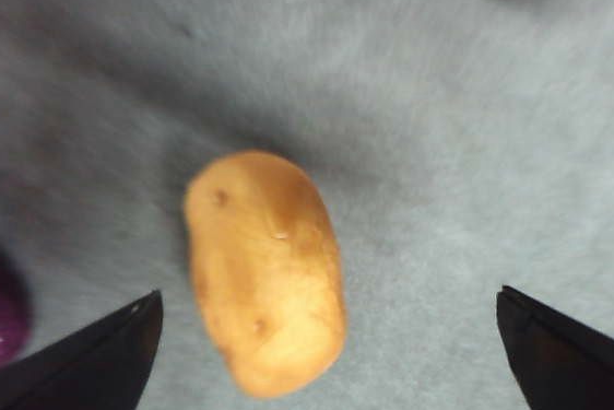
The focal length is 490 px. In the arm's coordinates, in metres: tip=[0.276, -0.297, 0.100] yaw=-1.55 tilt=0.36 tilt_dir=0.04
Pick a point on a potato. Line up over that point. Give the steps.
Potato: at (267, 269)
Spot straight below the gripper: (332, 277)
Gap right in the picture ≈ -0.023 m
Gap up in the picture ≈ 0.004 m
Picture right, in the arm's axes = (cos(yaw), sin(yaw)) = (cos(-1.55), sin(-1.55)) = (0.021, -1.000)
Picture up, in the arm's axes = (-sin(yaw), cos(yaw)) = (1.000, 0.021)
Move = gap right * picture right + gap up * picture up = -0.023 * (0.021, -1.000) + 0.004 * (1.000, 0.021) = (0.004, 0.023) m
New position = tip + move = (0.276, -0.297) + (0.004, 0.023) = (0.280, -0.274) m
Distance to move = sqrt(0.004^2 + 0.023^2) = 0.023 m
Lined up already (within 0.02 m)? 0.023 >= 0.02, so no
